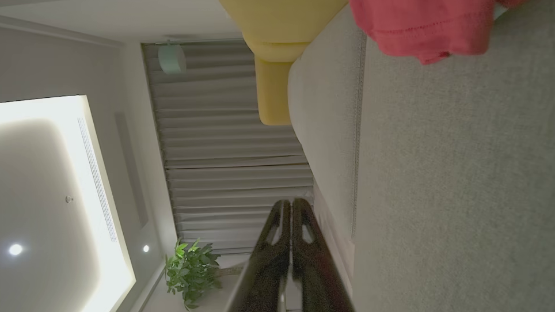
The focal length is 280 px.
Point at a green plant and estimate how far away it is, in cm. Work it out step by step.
Pixel: (192, 267)
Opposite edges: (191, 246), (195, 307)
Span in the image = √((195 - 191)² + (307 - 246)²) = 61 px
True span ≈ 71.7 cm
Depth = focal length · true span / span in the image = 280 · 71.7 / 61 = 329.1 cm
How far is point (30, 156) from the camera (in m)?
2.031
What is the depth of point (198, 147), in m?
3.713
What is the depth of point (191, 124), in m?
3.616
